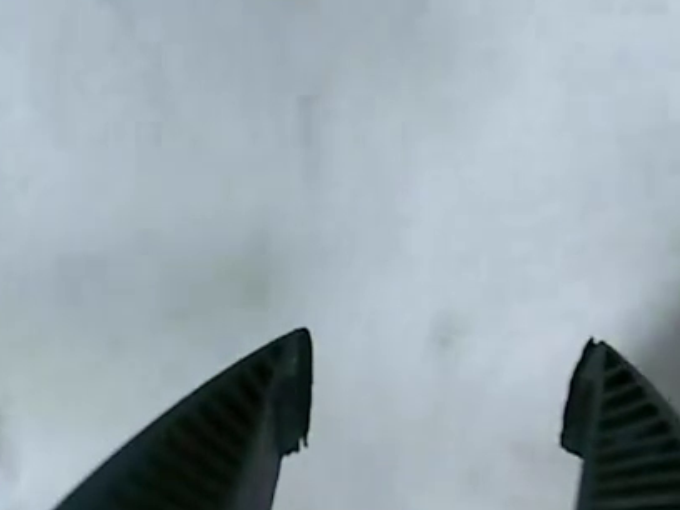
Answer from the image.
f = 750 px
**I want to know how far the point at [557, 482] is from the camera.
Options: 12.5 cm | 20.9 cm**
20.9 cm

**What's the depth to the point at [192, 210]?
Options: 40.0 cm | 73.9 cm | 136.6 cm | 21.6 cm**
21.6 cm

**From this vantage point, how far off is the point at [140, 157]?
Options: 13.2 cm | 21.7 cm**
21.7 cm

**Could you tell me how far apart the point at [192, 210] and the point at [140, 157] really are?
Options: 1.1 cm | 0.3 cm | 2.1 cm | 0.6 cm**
2.1 cm

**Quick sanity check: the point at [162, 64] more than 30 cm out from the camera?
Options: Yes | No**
No

